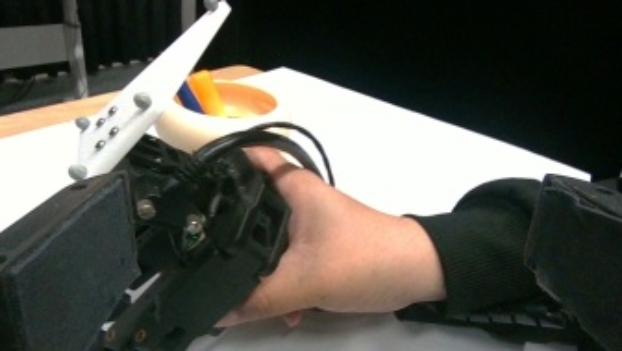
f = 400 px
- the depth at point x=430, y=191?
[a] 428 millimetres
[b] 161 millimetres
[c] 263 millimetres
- [a] 428 millimetres
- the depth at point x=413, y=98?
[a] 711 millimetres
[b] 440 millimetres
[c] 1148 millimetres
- [c] 1148 millimetres
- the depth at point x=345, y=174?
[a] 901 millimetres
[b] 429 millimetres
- [b] 429 millimetres
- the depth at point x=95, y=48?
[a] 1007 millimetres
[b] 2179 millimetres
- [b] 2179 millimetres
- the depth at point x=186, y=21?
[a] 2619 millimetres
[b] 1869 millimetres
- [a] 2619 millimetres
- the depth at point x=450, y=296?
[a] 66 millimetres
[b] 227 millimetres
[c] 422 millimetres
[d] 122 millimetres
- [b] 227 millimetres
